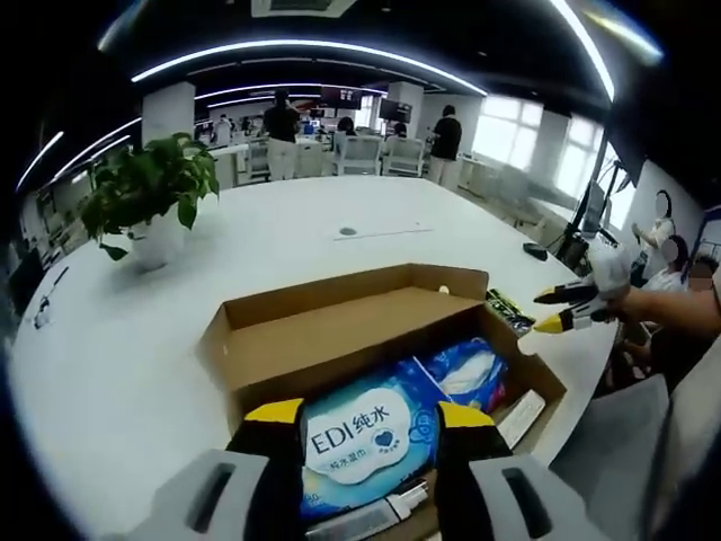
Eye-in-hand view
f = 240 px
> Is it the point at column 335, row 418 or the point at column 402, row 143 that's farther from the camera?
The point at column 402, row 143
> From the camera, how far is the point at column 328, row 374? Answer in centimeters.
19.4 centimetres
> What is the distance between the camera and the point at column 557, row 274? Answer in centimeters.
57.1 centimetres
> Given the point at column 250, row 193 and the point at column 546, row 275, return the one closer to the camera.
The point at column 546, row 275
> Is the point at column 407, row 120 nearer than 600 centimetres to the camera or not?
Yes
